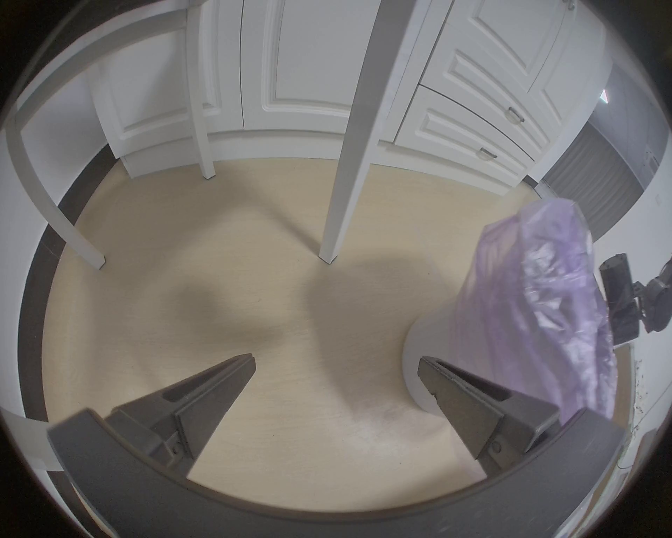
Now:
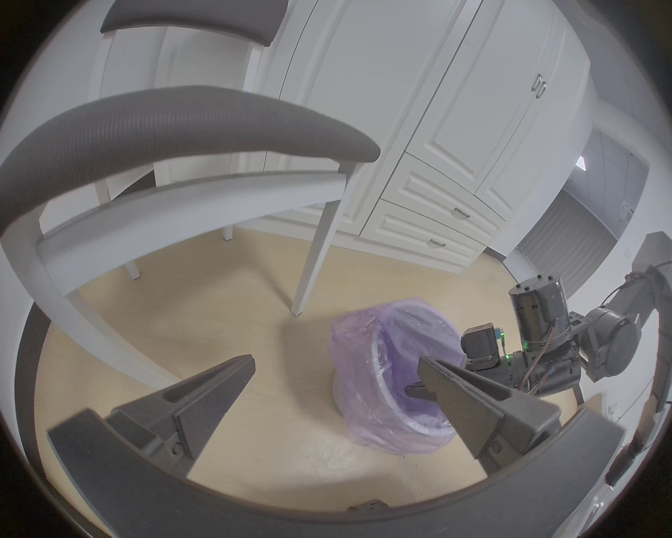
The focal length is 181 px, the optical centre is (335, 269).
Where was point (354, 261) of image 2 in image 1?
[391, 179]
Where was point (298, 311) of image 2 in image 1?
[331, 257]
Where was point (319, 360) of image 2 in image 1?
[379, 329]
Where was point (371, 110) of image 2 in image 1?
out of view
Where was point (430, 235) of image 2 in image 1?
[481, 142]
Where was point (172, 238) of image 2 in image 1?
moved
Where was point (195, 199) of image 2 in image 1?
moved
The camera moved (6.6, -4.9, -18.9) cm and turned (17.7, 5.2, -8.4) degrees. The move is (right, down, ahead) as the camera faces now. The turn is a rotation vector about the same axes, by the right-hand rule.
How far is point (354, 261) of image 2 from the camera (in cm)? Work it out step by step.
In image 1: (391, 179)
Lens distortion: too large to triangulate
Depth ~ 75.6 cm
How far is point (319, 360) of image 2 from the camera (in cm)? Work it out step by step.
In image 1: (379, 329)
Lens distortion: too large to triangulate
Depth ~ 42.1 cm
